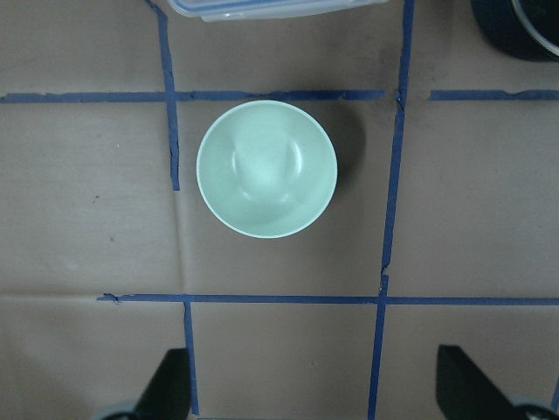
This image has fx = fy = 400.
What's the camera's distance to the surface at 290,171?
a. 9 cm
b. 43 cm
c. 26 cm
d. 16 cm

b

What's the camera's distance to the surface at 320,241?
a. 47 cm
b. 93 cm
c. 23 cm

a

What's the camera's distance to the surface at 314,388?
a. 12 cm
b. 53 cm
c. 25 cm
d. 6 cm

b

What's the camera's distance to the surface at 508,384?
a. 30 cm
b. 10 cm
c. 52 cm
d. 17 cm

c

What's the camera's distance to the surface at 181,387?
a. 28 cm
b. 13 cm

b

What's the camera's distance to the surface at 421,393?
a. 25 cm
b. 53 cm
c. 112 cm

b

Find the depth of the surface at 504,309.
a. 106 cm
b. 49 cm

b

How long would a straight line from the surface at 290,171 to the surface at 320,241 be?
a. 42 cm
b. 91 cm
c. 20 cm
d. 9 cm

d

